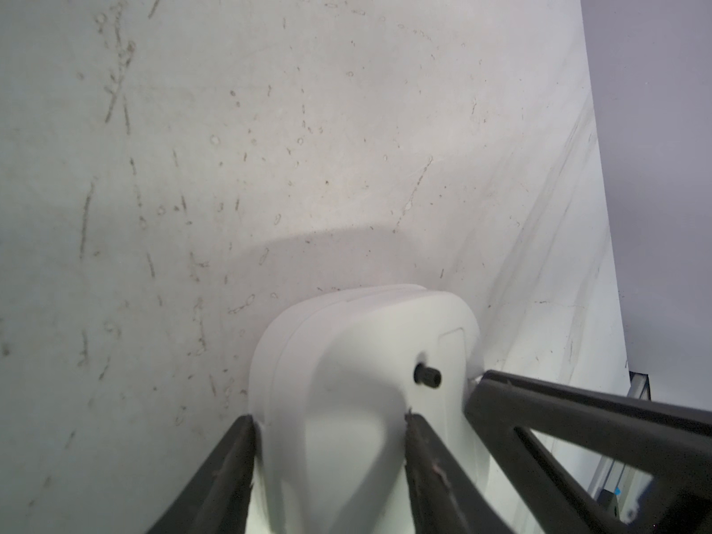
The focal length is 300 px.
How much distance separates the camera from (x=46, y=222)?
7.2 centimetres

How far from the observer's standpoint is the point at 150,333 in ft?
0.285

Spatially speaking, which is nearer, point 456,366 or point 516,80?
point 456,366

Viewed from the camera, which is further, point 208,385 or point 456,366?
point 456,366

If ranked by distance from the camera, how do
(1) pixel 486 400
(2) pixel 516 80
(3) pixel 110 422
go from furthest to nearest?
1. (2) pixel 516 80
2. (1) pixel 486 400
3. (3) pixel 110 422

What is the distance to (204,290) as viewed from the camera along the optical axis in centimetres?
9.7

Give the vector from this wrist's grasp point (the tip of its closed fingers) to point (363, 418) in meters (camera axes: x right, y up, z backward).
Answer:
(0.010, 0.008, 0.008)

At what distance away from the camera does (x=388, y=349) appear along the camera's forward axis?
0.095 m

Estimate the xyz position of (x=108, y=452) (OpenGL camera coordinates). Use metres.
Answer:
(-0.070, -0.049, -0.080)

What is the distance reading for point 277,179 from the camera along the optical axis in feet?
0.373

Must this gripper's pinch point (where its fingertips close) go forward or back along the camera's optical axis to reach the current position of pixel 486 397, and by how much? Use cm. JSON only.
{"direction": "forward", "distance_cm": 1.9}

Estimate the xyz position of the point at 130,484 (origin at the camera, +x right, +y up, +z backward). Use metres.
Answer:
(-0.066, -0.060, -0.083)

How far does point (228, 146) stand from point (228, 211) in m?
0.022

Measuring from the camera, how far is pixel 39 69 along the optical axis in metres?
0.071

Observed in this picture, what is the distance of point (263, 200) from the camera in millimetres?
110

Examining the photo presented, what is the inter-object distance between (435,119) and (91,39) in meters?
0.158

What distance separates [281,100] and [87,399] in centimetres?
11.2

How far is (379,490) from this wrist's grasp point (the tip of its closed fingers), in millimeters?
20

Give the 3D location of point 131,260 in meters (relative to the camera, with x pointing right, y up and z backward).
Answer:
(-0.067, 0.002, -0.084)

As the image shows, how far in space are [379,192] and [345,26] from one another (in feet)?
0.239

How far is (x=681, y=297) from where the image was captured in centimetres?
42.5

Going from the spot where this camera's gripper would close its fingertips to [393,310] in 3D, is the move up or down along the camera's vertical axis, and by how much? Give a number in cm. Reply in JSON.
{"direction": "up", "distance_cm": 3.6}

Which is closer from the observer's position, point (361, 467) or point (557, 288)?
point (361, 467)

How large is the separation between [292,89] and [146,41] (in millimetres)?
50

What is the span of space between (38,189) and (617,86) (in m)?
0.559

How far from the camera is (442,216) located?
0.591ft

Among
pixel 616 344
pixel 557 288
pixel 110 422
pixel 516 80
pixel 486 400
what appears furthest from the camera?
pixel 616 344
